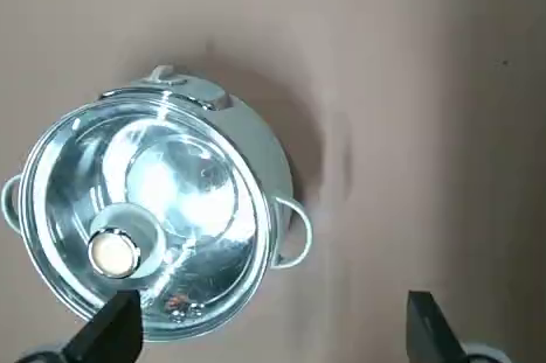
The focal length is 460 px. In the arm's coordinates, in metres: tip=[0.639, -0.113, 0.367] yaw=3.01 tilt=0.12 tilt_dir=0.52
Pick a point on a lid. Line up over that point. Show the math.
Lid: pixel (154, 237)
Spot straight below the gripper: (332, 130)
Gap right in the picture ≈ -0.144 m
Gap up in the picture ≈ -0.070 m
Picture right, in the arm's axes = (cos(yaw), sin(yaw)) = (cos(3.01), sin(3.01)) = (-0.991, 0.131)
Picture up, in the arm's axes = (-sin(yaw), cos(yaw)) = (-0.131, -0.991)
Move = gap right × picture right + gap up × picture up = -0.144 × (-0.991, 0.131) + (-0.070) × (-0.131, -0.991) = (0.152, 0.051) m
Target = tip + move = (0.639, -0.113) + (0.152, 0.051) = (0.791, -0.062) m
Distance to move = √(0.152² + 0.051²) = 0.160 m
Already lined up (within 0.02 m)? 0.160 ≥ 0.02, so no
